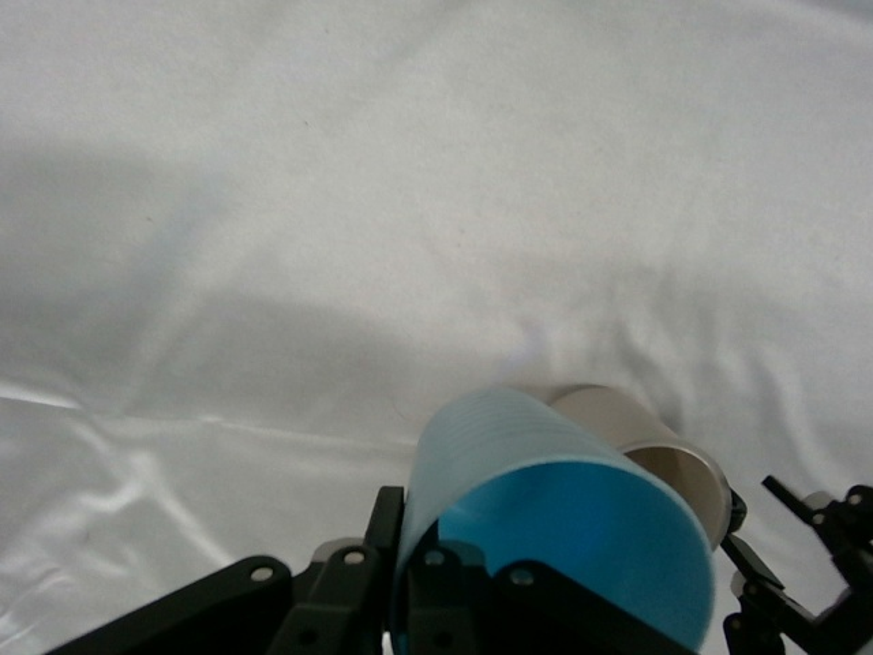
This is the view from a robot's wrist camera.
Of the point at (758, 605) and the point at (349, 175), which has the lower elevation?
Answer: the point at (349, 175)
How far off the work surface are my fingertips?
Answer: 170mm
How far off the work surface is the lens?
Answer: 312mm
